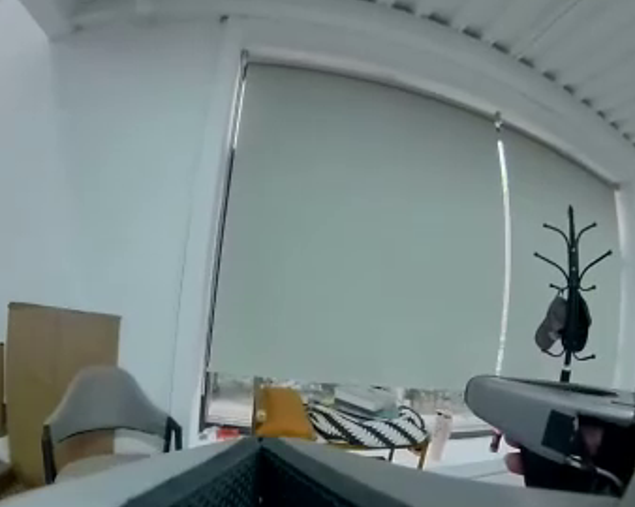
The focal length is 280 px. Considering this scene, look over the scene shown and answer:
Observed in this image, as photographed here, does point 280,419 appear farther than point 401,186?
No

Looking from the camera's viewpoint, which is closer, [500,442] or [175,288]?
[175,288]

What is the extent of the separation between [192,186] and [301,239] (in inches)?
22.58

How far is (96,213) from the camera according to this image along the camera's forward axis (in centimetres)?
103.9

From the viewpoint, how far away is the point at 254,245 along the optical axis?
53.83 inches

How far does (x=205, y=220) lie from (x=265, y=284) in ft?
1.39

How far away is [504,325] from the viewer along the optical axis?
1.63 metres

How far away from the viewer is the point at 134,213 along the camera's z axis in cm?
108.0

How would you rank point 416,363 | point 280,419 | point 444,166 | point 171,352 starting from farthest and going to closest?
point 444,166, point 416,363, point 171,352, point 280,419

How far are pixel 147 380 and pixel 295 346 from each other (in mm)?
713

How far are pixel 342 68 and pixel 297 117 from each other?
445 millimetres

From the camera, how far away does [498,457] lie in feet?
4.25

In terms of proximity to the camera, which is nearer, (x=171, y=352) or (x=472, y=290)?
(x=171, y=352)

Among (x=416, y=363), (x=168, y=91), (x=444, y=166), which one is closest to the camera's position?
(x=168, y=91)

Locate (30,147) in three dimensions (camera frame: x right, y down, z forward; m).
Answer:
(-1.425, -0.642, 1.002)

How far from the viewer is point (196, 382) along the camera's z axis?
105.7cm

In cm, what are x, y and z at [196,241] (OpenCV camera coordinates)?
(-49.5, -6.2, 110.5)

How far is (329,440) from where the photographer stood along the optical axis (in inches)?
33.16

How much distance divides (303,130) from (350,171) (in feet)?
1.10

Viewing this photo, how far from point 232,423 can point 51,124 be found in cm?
188.2

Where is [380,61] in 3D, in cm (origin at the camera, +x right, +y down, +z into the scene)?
(39.9, -112.5, 157.9)

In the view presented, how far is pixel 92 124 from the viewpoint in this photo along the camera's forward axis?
3.608 feet

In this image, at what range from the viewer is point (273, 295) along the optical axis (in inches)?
52.97
